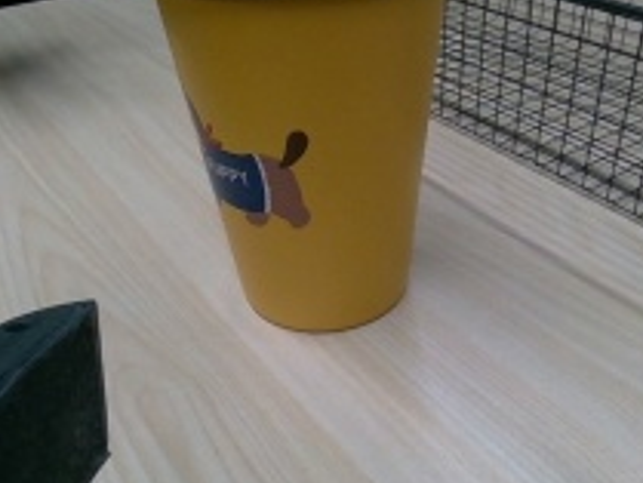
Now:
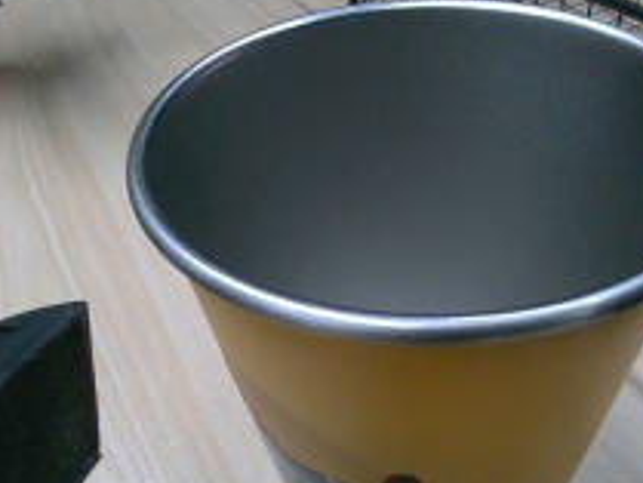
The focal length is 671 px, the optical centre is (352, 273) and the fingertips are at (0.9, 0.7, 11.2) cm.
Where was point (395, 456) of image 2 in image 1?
[291, 112]
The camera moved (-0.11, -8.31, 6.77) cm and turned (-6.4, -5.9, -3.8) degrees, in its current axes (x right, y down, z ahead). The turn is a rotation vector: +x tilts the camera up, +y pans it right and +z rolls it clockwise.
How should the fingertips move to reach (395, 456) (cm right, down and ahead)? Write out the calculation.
In image 1: (291, 112)
Lens distortion: small
Corrected for the turn = (291, 112) rotated by (6.4, 5.9, 3.8) degrees = (373, 29)
Shift in y = 29 - 456 = -427 px
Pixels from centre = 29 - 273 = -244 px
Depth = (focal length * move down - pixels from centre * move ahead) / shift = (671 * (-8.31) - (-244) * 6.77) / (-427) = (-5576.01 - (-1651.88)) / (-427) = -3924.13 / (-427) = 9.2 cm
Right of the camera = (x - centre x) * depth / focal length = (395 - 352) * 9.2 / 671 = 0.6 cm
Down from the camera = (y - centre y) * depth / focal length = (456 - 273) * 9.2 / 671 = 2.5 cm
Offset = (right, down, depth) - fingertips = (0.6, 2.5, 9.2) - (0.9, 0.7, 11.2) = (-0.3, 1.8, -2.0) cm
Between the fingers? maybe
